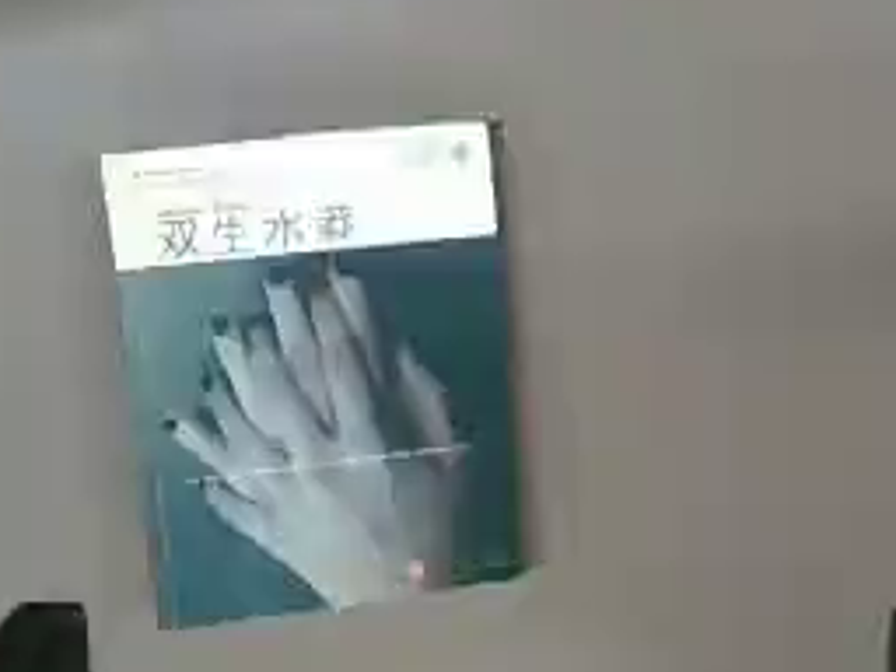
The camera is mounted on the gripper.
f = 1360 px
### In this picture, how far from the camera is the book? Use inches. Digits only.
23.4

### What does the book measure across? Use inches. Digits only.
6.5

